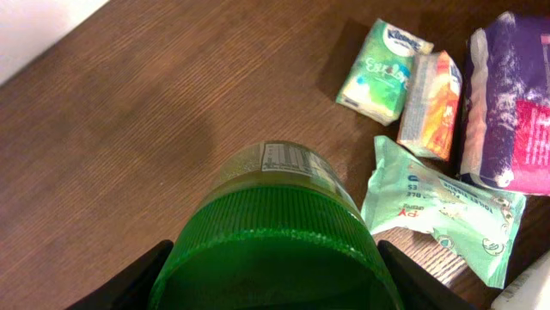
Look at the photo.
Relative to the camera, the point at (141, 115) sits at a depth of 26.5 centimetres.
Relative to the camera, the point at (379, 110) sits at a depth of 23.3 centimetres.
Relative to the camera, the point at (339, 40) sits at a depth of 26.8 centimetres.
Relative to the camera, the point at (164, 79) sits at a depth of 26.8 centimetres.
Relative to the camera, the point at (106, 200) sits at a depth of 25.7 centimetres.
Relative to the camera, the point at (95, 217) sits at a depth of 25.6 centimetres.
